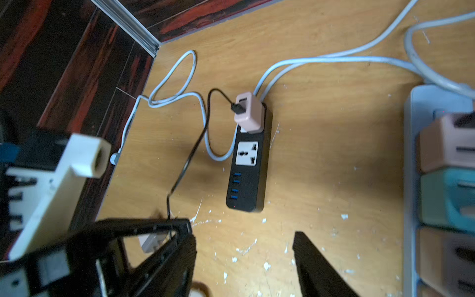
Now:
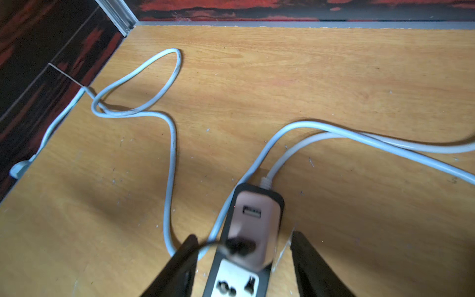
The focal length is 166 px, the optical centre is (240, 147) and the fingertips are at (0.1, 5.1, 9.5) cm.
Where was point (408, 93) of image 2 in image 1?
[341, 23]
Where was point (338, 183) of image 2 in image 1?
[301, 91]
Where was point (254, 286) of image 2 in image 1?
[256, 147]
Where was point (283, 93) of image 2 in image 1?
[264, 52]
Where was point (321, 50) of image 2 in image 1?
[285, 15]
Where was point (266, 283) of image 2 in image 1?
[262, 145]
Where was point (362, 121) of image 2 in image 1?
[314, 51]
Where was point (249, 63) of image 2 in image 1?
[239, 42]
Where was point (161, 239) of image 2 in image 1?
[207, 154]
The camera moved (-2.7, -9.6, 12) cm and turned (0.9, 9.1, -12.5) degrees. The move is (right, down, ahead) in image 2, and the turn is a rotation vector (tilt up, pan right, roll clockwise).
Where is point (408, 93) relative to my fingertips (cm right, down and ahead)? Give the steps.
Match in image 1: (341, 23)
Lens distortion: small
Without the rotation = (341, 23) rotated by (-0.9, -9.1, 12.5) degrees = (328, 57)
Parallax in x = 328 - 408 = -80 px
Pixels from centre = 328 - 240 = 88 px
Depth = (focal length * move right - pixels from centre * move ahead) / parallax = (166 * (-2.7) - 88 * 12) / (-80) = (-448.2 - 1056) / (-80) = -1504.2 / (-80) = 18.8 cm
Right of the camera: about 19.0 cm
Down from the camera: about -5.7 cm
Offset = (right, down, depth) - fingertips = (19.0, -5.7, 18.8) - (0.1, 5.1, 9.5) = (18.9, -10.8, 9.3) cm
Is that point where the fingertips would close? no
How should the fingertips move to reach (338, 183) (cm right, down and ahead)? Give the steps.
Match in image 1: (301, 91)
Lens distortion: small, but non-square pixels can throw off triangulation
Depth: about 16.8 cm
Right of the camera: about 10.0 cm
Down from the camera: about 3.4 cm
Offset = (right, down, depth) - fingertips = (10.0, 3.4, 16.8) - (0.1, 5.1, 9.5) = (9.9, -1.7, 7.3) cm
Is that point where the fingertips would close? no
